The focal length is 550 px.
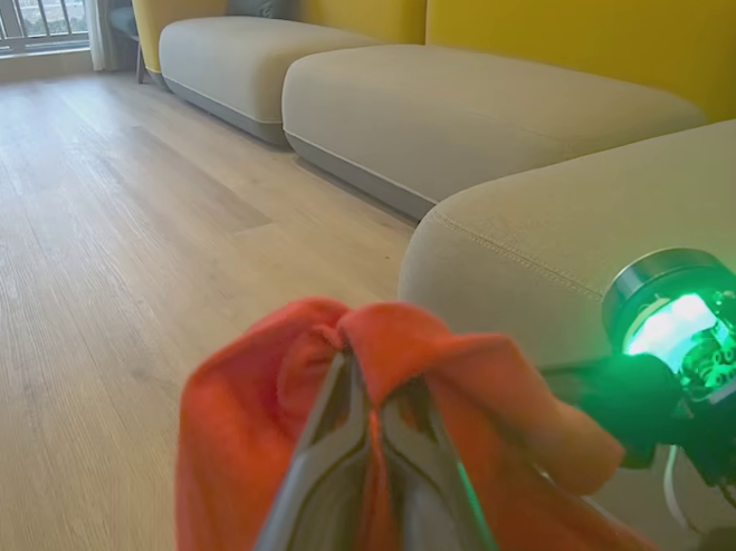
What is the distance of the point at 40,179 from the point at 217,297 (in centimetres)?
102.8

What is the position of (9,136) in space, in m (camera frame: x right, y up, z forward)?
(-1.436, 0.556, 2.221)

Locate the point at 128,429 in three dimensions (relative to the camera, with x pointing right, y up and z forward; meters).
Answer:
(-0.372, -0.241, 0.848)

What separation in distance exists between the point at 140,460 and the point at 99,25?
3332 millimetres

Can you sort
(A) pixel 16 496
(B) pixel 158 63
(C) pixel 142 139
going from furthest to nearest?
(B) pixel 158 63
(C) pixel 142 139
(A) pixel 16 496

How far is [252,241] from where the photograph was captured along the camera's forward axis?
1414 mm

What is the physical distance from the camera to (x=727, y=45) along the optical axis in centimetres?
131.8

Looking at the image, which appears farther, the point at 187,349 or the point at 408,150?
the point at 408,150

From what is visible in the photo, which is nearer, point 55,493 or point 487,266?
point 487,266

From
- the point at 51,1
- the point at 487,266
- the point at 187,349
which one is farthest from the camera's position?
the point at 51,1

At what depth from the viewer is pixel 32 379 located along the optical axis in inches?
37.57

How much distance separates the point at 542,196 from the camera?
2.206 ft

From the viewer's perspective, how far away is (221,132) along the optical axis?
2262 millimetres

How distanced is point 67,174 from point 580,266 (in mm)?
1795

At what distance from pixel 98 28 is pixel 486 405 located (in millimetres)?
3913

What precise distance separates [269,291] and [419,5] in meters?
1.442

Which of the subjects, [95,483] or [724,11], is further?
[724,11]

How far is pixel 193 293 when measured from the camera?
1193mm

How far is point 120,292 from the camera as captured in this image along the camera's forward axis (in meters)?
1.203

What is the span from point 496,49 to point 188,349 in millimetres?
1423

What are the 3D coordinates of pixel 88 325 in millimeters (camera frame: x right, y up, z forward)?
(-557, -99, 1097)

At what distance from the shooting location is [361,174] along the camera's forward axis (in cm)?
158.7

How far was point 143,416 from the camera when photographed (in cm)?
87.4
